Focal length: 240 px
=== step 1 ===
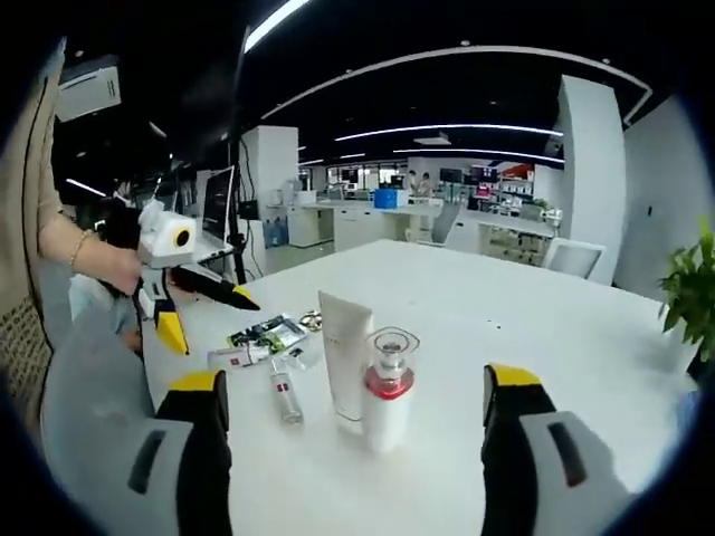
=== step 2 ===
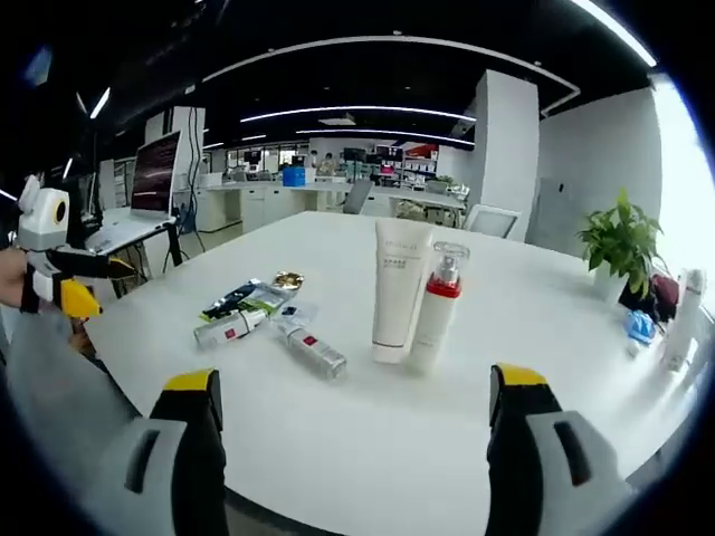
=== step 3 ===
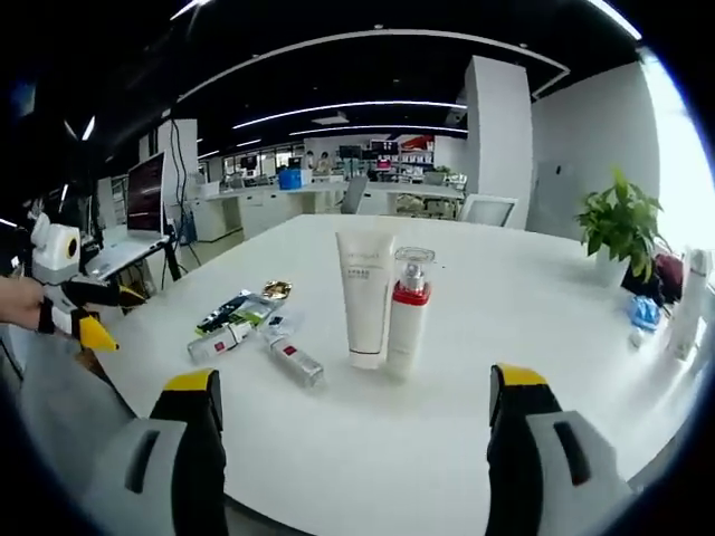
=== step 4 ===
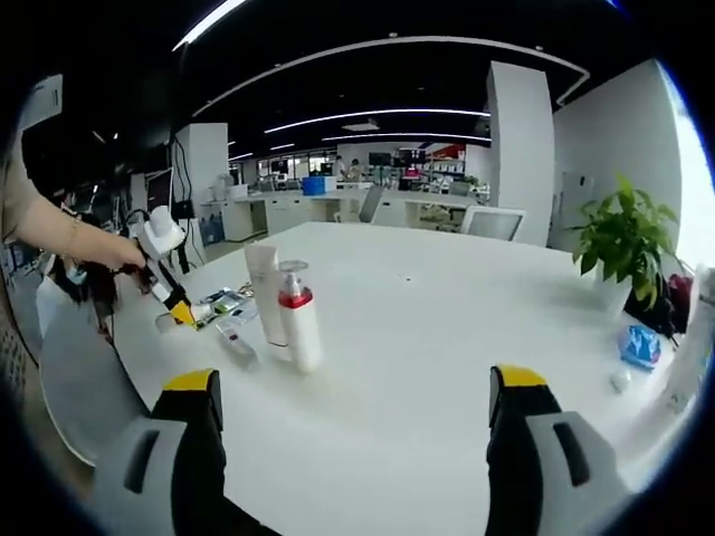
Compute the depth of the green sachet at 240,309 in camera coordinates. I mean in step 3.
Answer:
approximately 42 cm
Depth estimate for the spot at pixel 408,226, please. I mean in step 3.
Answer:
approximately 97 cm
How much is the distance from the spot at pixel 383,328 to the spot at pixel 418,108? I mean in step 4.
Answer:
approximately 501 cm
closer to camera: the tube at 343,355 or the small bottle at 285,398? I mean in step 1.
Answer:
the tube
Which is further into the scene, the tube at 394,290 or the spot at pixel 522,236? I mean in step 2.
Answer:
the spot at pixel 522,236
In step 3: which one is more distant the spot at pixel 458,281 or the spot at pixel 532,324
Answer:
the spot at pixel 458,281
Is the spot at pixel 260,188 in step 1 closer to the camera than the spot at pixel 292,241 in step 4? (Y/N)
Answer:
N
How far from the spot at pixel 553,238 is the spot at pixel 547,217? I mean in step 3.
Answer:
approximately 212 cm
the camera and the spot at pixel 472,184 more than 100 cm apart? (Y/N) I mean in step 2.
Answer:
Y
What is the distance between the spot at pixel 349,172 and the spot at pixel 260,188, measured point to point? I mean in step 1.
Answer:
approximately 227 cm
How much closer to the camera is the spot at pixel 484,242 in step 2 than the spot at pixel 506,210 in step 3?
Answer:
23 cm
